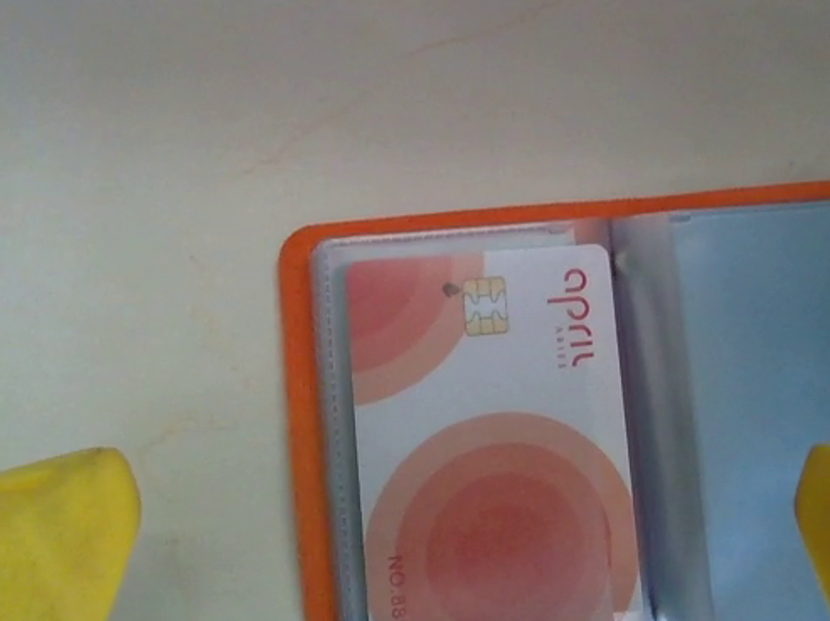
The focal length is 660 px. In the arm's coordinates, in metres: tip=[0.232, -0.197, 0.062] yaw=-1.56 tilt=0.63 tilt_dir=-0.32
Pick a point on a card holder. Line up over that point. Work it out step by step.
Card holder: pixel (773, 387)
Where the gripper would land: (417, 436)
Offset right in the image ≈ 0.076 m
Offset up in the image ≈ 0.008 m
Image right, in the arm's axes = (cos(yaw), sin(yaw)) = (cos(-1.56), sin(-1.56)) = (0.011, -1.000)
Image up, in the arm's axes = (-sin(yaw), cos(yaw)) = (1.000, 0.011)
Move = offset right × image right + offset up × image up = 0.076 × (0.011, -1.000) + 0.008 × (1.000, 0.011) = (0.009, -0.076) m
Goal = tip + move = (0.232, -0.197) + (0.009, -0.076) = (0.241, -0.273) m
Length of the move = √(0.009² + (-0.076)²) = 0.077 m
Lined up to begin with (within 0.02 m)? 0.077 ≥ 0.02, so no
